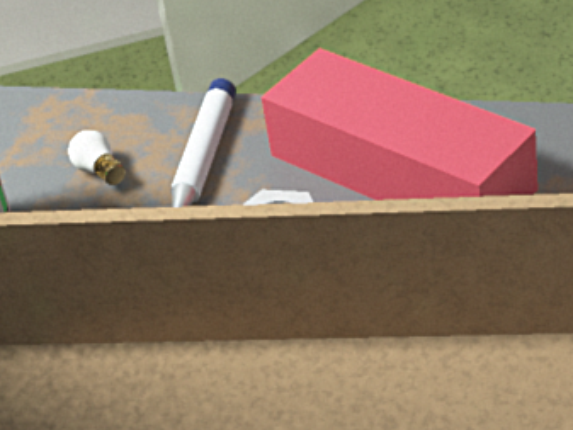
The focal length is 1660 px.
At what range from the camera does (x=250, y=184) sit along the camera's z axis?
2.646ft

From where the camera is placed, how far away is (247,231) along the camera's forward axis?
0.680 m

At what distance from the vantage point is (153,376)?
2.342 feet

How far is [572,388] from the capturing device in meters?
0.678

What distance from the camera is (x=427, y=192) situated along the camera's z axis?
0.756 meters

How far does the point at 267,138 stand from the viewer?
0.831 metres

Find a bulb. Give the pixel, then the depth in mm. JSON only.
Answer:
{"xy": [96, 157], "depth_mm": 812}

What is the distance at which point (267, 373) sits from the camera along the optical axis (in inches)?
27.82
